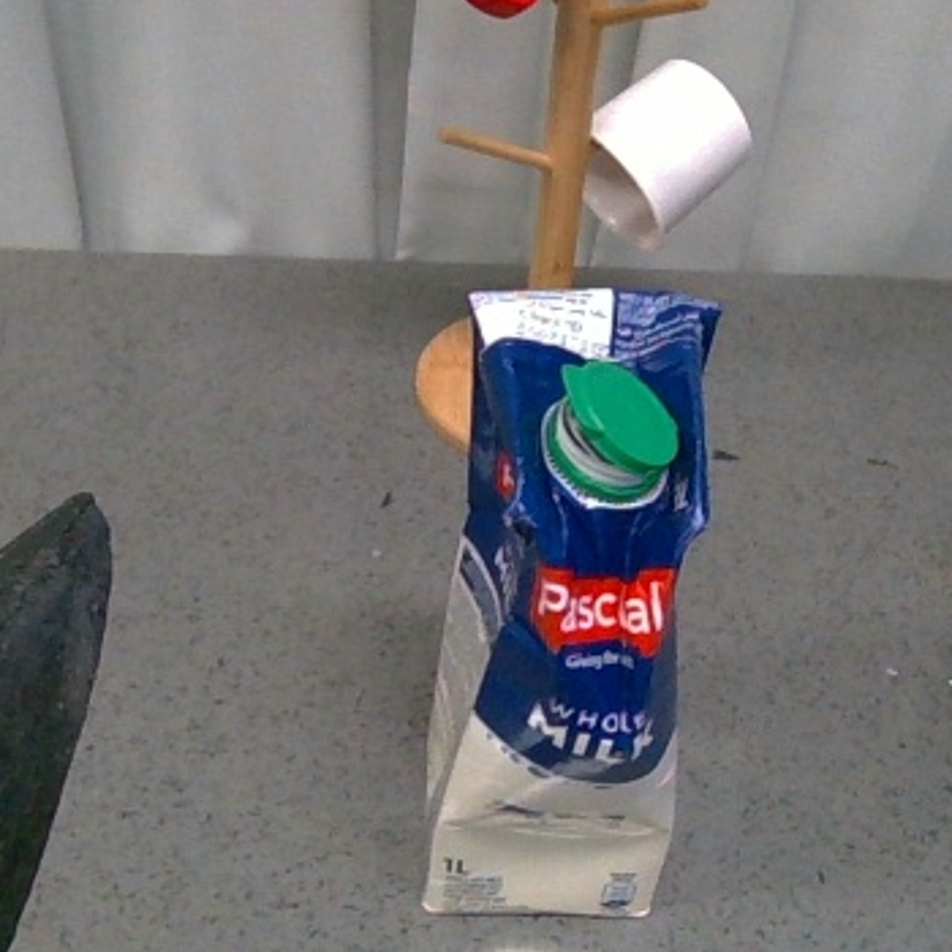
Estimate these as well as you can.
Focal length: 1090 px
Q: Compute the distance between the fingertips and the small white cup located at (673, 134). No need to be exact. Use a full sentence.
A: The small white cup located at (673, 134) sits 0.43 meters from the gripper's fingertips.
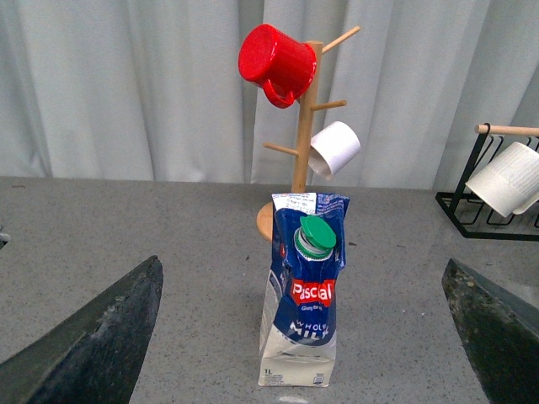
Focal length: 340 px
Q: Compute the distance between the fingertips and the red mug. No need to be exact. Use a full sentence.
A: The red mug sits 0.33 meters from the gripper's fingertips.
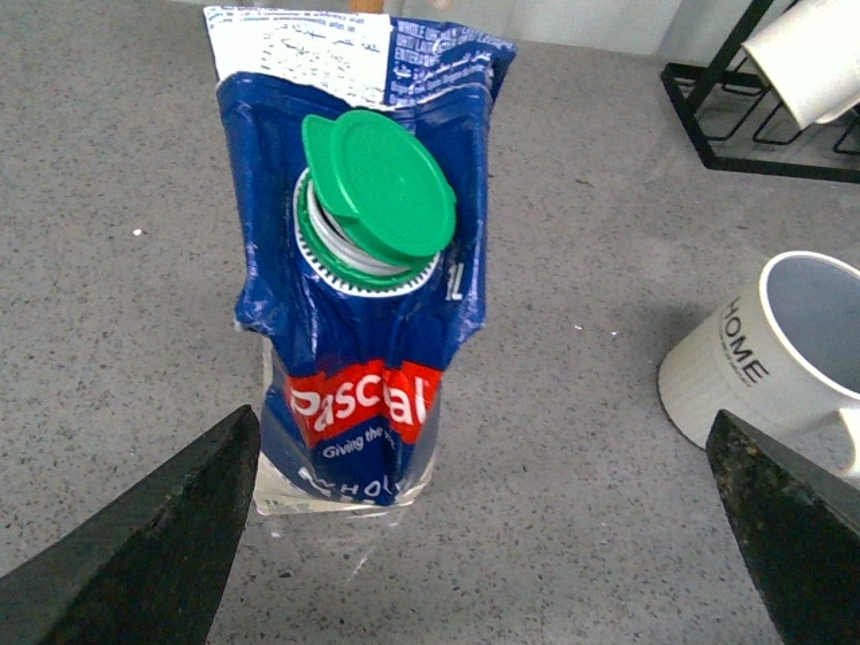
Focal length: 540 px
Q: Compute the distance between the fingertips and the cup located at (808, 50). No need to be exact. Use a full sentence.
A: The cup located at (808, 50) sits 0.43 meters from the gripper's fingertips.
